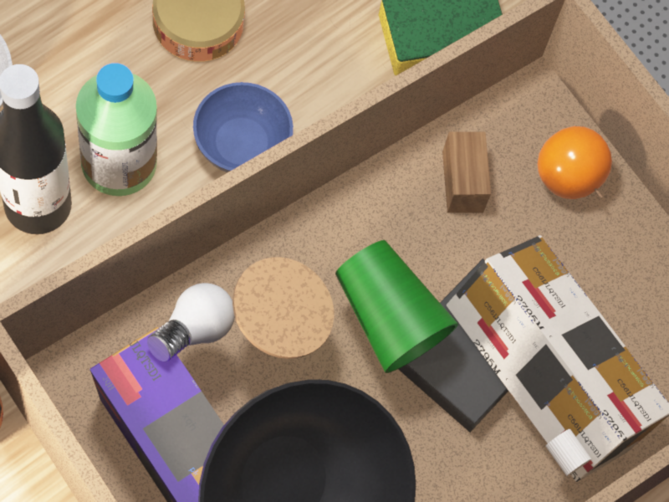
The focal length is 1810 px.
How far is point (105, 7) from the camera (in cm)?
168.8
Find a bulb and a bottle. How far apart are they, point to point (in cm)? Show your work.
Bulb: pixel (194, 321), depth ≈ 145.2 cm
Bottle: pixel (117, 130), depth ≈ 150.9 cm
Gap across the image ≈ 17.1 cm
Depth gap = 150.9 - 145.2 = 5.7 cm
Total distance = sqrt(gap across the image^2 + depth gap^2) = sqrt(17.1^2 + 5.7^2) = 18.0 cm
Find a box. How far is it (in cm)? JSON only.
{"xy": [159, 416], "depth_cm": 144.3}
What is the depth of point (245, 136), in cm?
164.5
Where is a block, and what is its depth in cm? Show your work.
Pixel: (466, 171)
Edges: (463, 131), (469, 212)
Size in the image = sqrt((469 - 463)^2 + (212 - 131)^2) = 81 px
Real size ≈ 7.3 cm
Depth = focal length * real size / size in the image = 1810 * 7.3 / 81 = 163.1 cm
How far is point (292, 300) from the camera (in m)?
1.491
